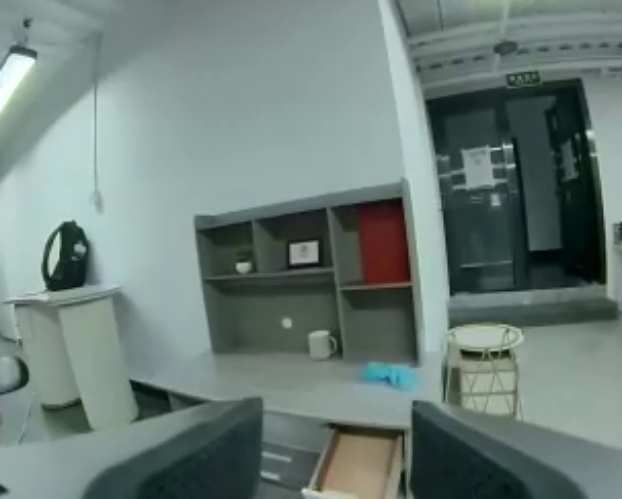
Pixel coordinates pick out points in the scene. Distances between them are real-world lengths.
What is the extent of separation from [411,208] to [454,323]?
2.889 meters

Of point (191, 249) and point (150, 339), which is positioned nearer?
point (191, 249)

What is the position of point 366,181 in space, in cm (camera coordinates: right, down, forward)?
(20.1, -24.9, 110.4)

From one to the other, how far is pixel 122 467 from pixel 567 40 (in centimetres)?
397.2

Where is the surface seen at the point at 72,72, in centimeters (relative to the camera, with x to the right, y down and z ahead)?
(-197.2, -143.2, 202.0)

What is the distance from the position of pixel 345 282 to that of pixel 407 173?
44.8 cm

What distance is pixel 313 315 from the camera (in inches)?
48.88

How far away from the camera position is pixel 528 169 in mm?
3187

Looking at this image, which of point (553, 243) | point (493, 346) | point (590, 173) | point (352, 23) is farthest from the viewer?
point (553, 243)

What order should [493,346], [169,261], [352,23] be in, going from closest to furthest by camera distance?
[352,23]
[493,346]
[169,261]

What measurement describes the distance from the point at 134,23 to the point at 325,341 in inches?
89.59

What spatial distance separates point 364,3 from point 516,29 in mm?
1923

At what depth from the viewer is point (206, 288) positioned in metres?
1.325

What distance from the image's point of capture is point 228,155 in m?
1.355

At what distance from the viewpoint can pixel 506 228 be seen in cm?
323.4

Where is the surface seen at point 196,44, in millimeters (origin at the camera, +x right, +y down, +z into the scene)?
(-618, -1073, 1418)

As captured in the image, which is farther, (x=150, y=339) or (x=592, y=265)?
(x=592, y=265)

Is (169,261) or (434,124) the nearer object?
(169,261)

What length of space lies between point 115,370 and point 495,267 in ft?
12.404

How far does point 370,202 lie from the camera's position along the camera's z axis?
105.2 centimetres

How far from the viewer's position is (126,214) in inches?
68.49

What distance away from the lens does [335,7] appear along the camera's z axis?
1093 mm

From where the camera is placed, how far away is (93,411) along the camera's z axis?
1391 millimetres
